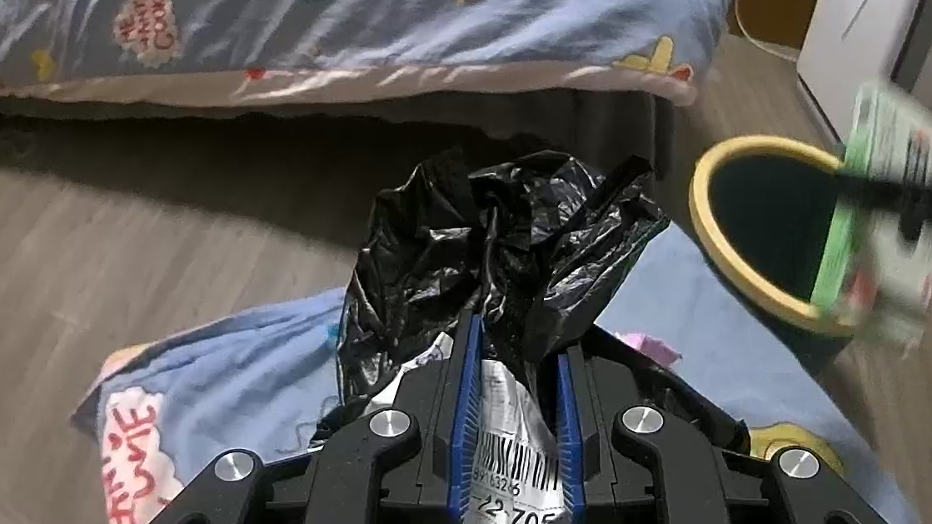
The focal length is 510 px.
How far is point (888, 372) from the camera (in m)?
0.564
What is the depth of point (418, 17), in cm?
55.3
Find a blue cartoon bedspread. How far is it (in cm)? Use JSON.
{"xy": [244, 398], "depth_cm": 26.1}
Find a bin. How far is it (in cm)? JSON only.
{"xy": [760, 232], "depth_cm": 53.9}
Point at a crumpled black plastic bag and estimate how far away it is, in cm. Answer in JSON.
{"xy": [494, 248], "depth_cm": 13.3}
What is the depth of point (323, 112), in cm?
66.3
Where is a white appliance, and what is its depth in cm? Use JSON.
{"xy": [877, 7], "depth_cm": 82.0}
